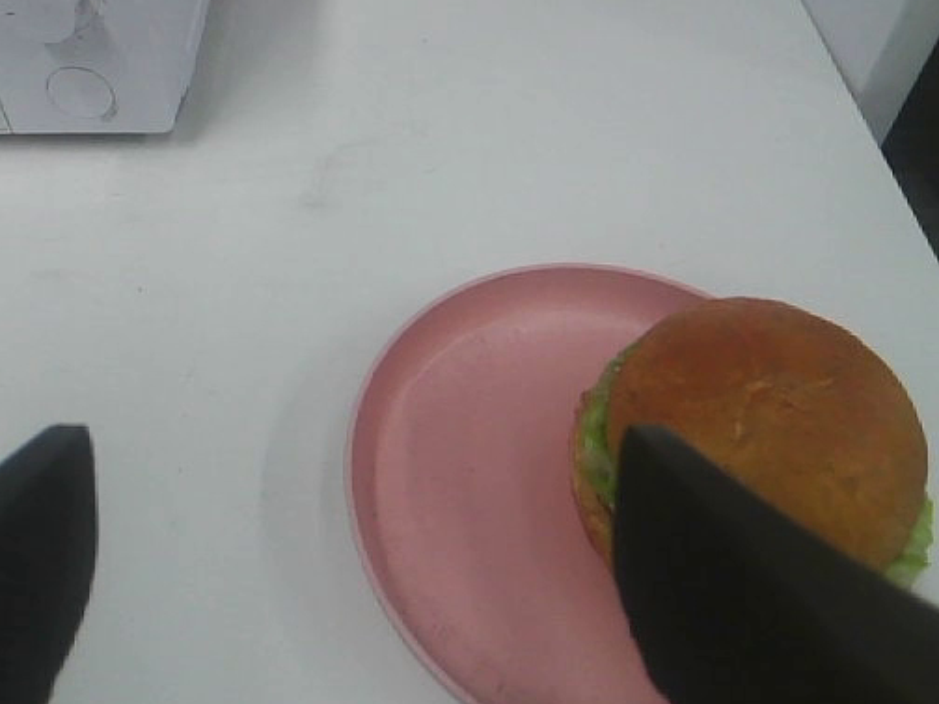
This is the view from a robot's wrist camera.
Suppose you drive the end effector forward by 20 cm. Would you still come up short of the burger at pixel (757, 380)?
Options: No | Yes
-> No
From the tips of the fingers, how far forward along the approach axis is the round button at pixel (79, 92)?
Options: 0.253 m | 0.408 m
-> 0.408 m
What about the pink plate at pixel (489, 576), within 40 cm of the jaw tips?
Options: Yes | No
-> Yes
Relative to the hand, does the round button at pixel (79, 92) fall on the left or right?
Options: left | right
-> left
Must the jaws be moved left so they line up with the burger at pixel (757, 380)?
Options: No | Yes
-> No
